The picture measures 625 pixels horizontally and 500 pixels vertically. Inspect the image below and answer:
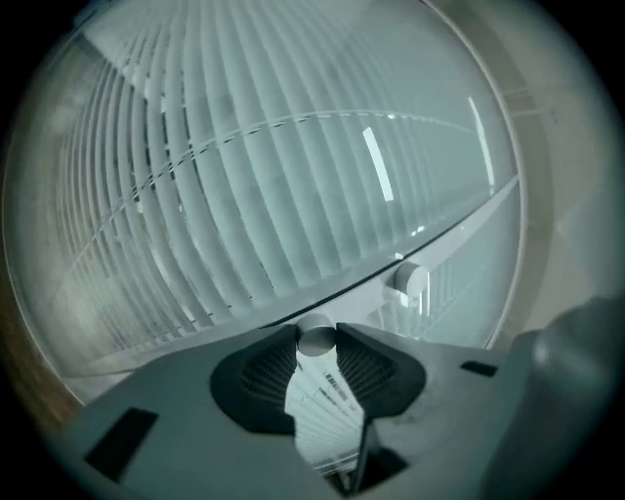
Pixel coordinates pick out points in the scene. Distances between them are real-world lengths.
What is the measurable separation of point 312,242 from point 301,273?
2.7 centimetres

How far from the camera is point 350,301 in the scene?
4.68 inches

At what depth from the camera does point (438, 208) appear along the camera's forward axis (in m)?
0.156

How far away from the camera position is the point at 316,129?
10.0cm

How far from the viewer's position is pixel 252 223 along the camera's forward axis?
0.100m

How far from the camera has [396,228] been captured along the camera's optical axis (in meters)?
0.137

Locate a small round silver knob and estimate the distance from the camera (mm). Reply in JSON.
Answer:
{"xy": [315, 339], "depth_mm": 96}

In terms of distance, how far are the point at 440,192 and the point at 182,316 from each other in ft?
1.046

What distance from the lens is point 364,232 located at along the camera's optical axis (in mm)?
128

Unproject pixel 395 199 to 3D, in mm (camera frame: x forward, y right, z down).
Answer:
(134, 83, -52)

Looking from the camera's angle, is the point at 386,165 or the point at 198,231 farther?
the point at 386,165

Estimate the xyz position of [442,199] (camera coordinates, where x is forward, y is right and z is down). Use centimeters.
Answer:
(15.8, 17.8, -7.0)

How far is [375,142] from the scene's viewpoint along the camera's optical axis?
0.118m

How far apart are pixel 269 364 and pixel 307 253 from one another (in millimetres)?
79

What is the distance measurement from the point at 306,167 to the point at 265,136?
0.130 ft

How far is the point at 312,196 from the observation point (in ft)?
0.362

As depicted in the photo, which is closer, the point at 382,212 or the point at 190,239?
the point at 190,239
